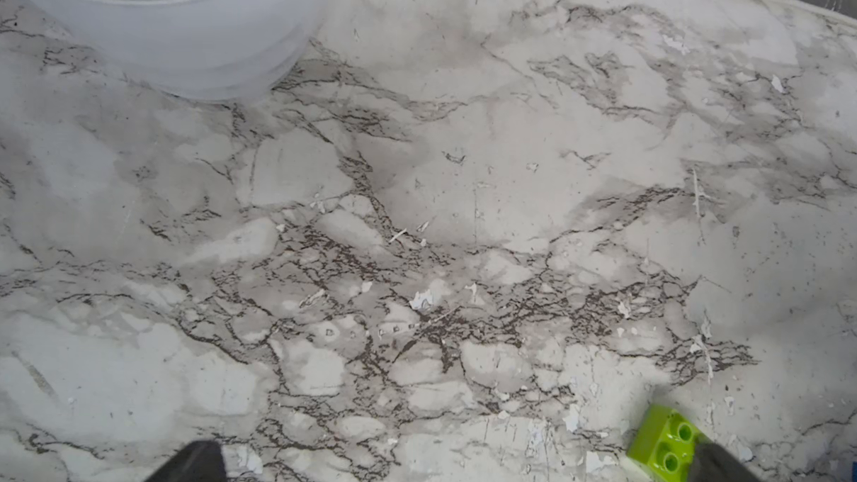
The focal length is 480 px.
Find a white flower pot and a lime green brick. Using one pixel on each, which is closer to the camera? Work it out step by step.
White flower pot: at (212, 43), depth ≈ 16.9 cm
Lime green brick: at (661, 451), depth ≈ 24.3 cm
Compare the depths: 16.9 < 24.3
Closer to the camera: white flower pot
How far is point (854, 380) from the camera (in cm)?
29.7
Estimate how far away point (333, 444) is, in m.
0.228
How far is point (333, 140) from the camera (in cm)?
26.2
